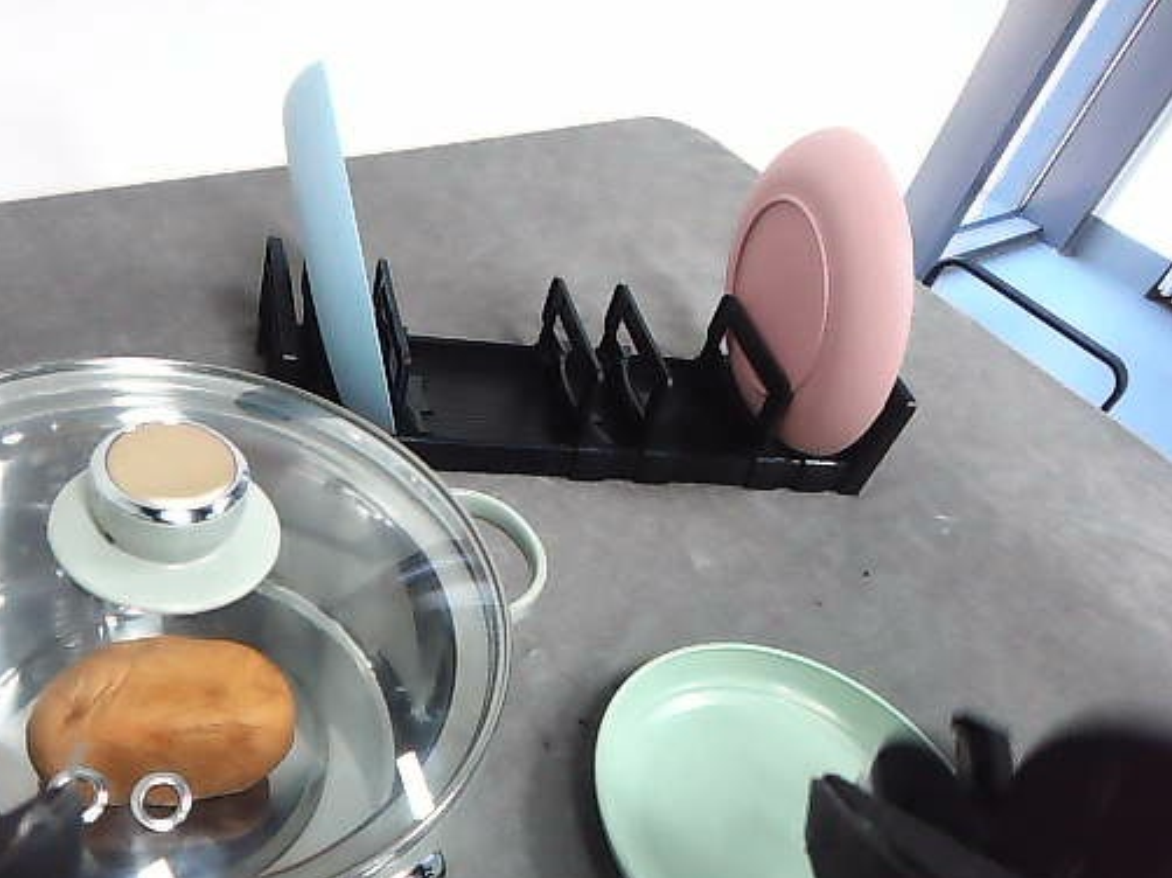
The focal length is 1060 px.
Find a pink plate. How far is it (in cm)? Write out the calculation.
Pixel: (820, 258)
Endpoints: (819, 131), (819, 454)
Apparent size = 454 - 131 = 323 px
Actual size ≈ 19.3 cm
Depth = focal length · actual size / apparent size = 1060 · 19.3 / 323 = 63.3 cm
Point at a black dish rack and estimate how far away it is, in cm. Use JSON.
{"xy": [561, 405], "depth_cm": 70.3}
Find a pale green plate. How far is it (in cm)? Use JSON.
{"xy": [717, 736], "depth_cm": 55.2}
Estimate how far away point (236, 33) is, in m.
0.780
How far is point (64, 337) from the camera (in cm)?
65.8
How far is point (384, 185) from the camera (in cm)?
90.1
